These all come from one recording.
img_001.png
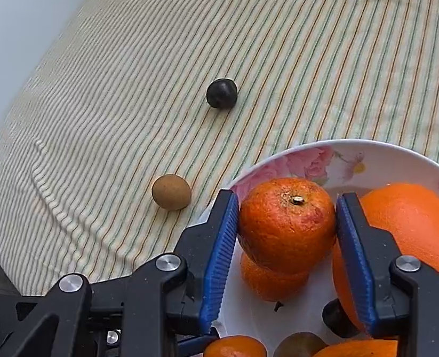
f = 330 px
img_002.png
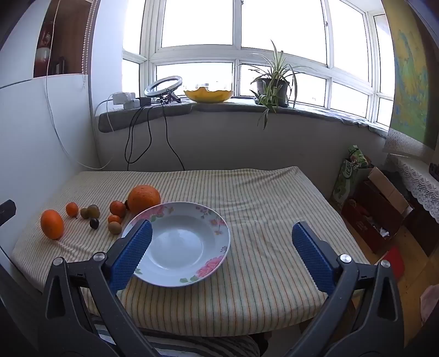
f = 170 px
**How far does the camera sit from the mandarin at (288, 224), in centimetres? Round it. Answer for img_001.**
The depth is 11 cm.

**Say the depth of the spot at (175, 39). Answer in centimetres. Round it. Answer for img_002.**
103 cm, roughly.

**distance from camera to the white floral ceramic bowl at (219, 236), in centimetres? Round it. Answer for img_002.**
It's 26 cm away.

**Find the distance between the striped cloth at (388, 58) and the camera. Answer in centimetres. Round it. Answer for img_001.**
Depth: 21 cm.

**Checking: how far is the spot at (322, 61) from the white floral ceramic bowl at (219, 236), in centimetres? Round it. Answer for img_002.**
Straight line: 175 cm.

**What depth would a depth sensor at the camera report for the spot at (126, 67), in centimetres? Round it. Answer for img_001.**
I'd estimate 33 cm.

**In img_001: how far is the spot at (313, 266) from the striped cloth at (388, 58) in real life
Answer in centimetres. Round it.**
Straight line: 18 cm.

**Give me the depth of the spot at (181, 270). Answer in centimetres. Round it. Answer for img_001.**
Maybe 8 cm.

